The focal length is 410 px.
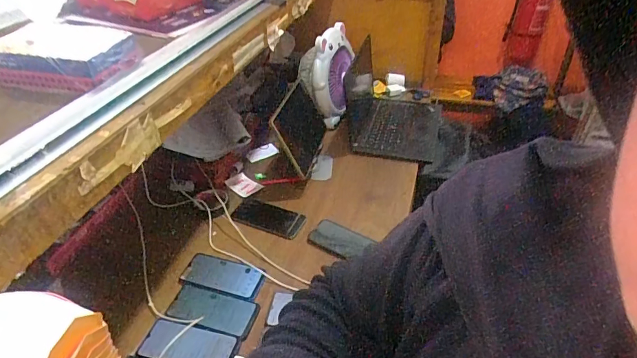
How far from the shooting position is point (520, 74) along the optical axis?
1768mm

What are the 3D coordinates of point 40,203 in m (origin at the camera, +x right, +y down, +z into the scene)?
(-0.285, 0.025, 0.425)

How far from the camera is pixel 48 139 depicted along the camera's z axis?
474mm

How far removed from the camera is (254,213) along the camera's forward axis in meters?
0.933

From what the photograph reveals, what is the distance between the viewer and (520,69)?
1780 millimetres

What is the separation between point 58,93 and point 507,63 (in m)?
1.746

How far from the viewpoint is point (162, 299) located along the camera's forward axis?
2.504ft

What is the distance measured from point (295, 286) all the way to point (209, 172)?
37.6cm

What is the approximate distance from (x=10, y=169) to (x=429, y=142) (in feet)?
3.158

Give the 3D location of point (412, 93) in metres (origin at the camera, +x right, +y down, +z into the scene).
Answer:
(0.305, -0.278, 1.344)

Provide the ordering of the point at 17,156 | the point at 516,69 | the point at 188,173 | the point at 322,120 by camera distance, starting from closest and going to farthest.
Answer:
the point at 17,156 < the point at 188,173 < the point at 322,120 < the point at 516,69

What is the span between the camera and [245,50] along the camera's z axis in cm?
76.7

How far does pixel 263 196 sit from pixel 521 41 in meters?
1.464

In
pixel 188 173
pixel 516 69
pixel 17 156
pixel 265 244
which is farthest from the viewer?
pixel 516 69

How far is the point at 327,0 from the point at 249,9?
1.169ft

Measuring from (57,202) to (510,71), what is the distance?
1.787m

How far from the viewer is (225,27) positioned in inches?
32.54

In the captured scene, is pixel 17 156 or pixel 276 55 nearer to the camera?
pixel 17 156

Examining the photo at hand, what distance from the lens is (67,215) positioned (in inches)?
18.26

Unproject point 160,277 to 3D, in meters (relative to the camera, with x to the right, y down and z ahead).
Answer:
(-0.302, 0.187, 0.791)

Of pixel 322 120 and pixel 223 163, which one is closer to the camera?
pixel 223 163

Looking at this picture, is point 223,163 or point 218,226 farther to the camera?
point 223,163

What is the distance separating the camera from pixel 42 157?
0.465m
